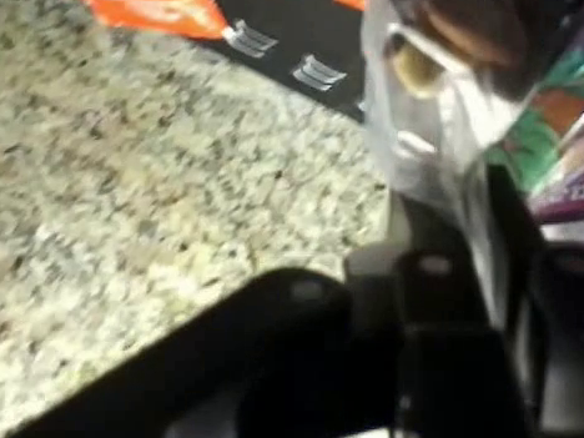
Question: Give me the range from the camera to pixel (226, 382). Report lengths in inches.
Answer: 4.1 in

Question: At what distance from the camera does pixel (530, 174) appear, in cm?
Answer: 15.4 cm

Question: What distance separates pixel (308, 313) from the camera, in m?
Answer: 0.117 m

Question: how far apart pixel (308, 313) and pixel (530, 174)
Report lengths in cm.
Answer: 5.6 cm

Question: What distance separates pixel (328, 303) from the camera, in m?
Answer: 0.121 m

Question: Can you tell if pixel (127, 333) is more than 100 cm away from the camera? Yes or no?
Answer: no

